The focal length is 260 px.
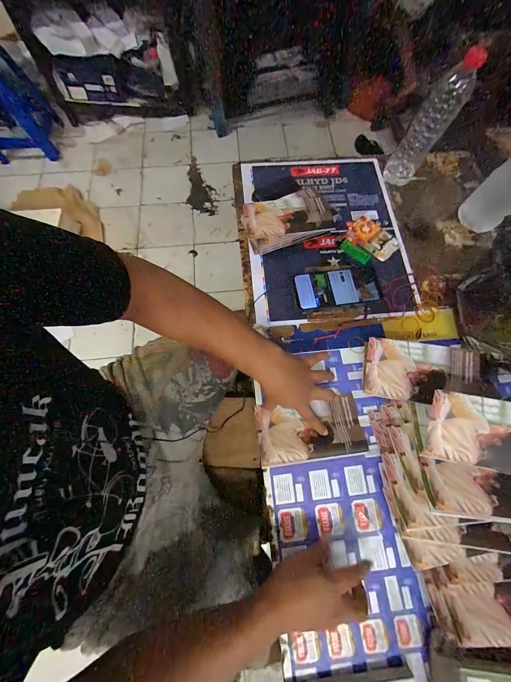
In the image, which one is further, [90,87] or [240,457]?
[90,87]

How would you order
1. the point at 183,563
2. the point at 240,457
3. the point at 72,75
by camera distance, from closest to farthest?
the point at 183,563 < the point at 240,457 < the point at 72,75

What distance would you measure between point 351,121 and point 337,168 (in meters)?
1.450

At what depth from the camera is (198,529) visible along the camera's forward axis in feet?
1.375

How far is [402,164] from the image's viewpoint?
60.3 centimetres

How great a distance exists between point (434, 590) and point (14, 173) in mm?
2563

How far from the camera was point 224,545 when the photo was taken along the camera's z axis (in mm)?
432

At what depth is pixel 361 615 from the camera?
1.059ft

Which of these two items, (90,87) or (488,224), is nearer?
(488,224)

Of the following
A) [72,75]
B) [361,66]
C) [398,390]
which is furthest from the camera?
[72,75]

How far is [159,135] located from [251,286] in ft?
5.926

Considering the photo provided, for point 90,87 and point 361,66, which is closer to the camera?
point 361,66

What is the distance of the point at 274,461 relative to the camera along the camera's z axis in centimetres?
42.2

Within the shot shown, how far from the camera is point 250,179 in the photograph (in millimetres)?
647

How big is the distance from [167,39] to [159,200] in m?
0.803

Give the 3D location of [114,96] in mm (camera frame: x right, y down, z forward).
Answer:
(-892, -1543, 1663)

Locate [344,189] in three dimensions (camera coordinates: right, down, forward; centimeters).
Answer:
(21.2, -35.9, 62.5)

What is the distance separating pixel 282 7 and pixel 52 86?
1558 millimetres

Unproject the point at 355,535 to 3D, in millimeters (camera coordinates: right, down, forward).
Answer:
(154, 298, 404)

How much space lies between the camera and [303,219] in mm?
537

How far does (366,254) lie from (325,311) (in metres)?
0.183

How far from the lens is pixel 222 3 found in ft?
3.958

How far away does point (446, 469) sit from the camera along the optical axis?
0.385m
